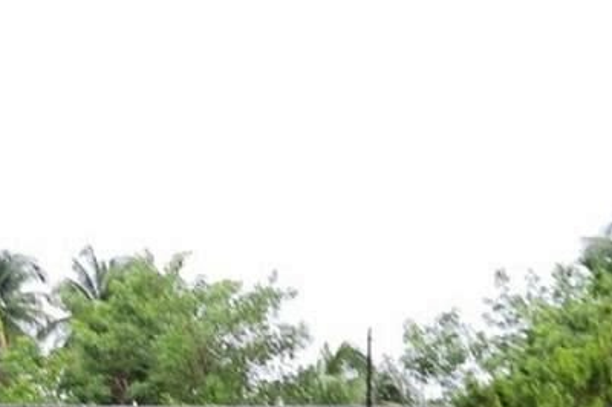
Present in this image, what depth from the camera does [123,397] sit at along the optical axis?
30.4 metres

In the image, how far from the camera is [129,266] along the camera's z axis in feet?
103

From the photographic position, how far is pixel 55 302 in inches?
1466

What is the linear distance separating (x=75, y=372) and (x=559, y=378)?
1502 cm

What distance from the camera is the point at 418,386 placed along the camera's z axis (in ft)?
110

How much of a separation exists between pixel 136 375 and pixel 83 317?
6.31 ft

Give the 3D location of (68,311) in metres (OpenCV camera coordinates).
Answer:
(-6.21, 2.81, 35.18)

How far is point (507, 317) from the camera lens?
32.9 m

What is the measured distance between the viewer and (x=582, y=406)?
1793cm

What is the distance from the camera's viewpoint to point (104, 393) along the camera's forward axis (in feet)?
99.1

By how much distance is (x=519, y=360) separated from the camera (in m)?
20.6

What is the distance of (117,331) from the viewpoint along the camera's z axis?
99.2ft

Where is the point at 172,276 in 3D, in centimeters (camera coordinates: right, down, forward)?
(-308, 167, 3133)

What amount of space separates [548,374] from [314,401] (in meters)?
12.9

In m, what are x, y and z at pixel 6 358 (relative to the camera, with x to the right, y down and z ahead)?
(-6.84, 3.55, 30.63)
